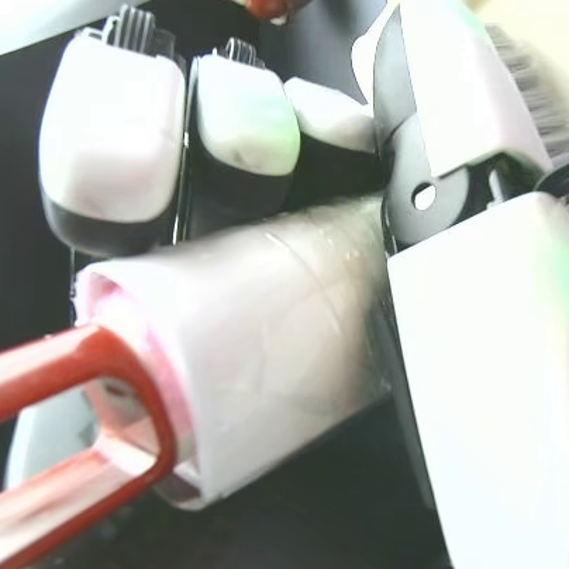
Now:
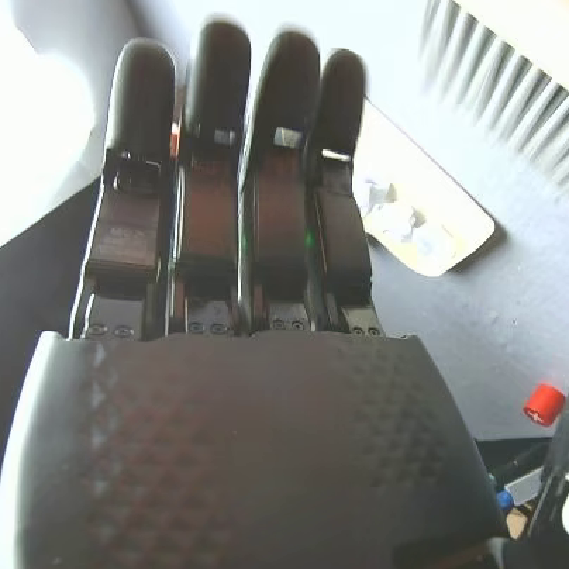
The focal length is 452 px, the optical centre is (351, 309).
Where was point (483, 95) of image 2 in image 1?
out of view
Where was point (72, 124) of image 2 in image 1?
out of view
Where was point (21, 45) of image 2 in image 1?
out of view
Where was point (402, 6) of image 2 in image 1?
out of view
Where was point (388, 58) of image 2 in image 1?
out of view
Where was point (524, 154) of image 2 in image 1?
out of view
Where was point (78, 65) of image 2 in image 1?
out of view
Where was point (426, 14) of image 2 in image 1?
out of view
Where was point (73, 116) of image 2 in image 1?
out of view
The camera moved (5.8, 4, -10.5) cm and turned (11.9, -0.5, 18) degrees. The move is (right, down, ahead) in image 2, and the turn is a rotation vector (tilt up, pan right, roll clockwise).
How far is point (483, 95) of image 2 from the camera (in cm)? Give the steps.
Match in image 1: out of view, so can't triangulate
Depth by eye ≈ 24.7 cm
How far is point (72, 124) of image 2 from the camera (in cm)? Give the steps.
Match in image 1: out of view, so can't triangulate
Depth by eye ≈ 49.7 cm
